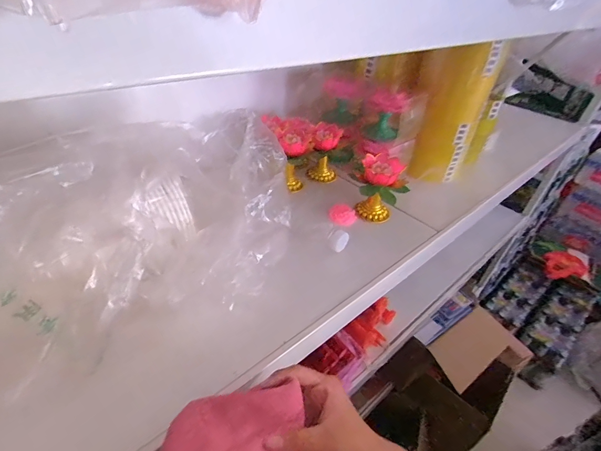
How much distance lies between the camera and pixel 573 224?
1824 mm

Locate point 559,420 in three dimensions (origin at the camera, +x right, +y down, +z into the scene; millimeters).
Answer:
(1095, 824, 1468)

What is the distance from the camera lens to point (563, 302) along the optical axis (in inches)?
63.16

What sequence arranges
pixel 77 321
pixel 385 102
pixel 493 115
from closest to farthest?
pixel 77 321, pixel 385 102, pixel 493 115

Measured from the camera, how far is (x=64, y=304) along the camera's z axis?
324 mm

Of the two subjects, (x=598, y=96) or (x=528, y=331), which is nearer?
(x=598, y=96)

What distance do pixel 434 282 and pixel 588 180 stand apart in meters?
0.94

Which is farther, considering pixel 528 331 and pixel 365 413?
pixel 528 331

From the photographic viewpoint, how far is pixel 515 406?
152.6 centimetres

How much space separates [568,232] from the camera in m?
1.85

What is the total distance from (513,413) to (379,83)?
1.58m

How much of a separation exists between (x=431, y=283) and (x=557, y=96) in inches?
33.03

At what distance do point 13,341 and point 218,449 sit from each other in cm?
19.3

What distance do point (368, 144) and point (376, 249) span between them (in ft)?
0.81

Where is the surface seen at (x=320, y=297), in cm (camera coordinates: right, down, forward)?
(3.0, 10.8, 51.6)

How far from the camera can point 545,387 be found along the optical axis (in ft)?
4.86

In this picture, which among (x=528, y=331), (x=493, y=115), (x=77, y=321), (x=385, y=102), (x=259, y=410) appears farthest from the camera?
(x=528, y=331)

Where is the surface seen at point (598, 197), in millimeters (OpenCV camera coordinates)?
(1460, -135, 1697)

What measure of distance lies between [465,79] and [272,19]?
1.278 feet

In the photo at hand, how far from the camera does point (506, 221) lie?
131.7 centimetres

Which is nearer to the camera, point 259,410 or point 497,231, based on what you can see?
point 259,410

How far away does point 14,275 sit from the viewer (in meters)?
0.30

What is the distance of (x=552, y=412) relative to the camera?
1.48 metres
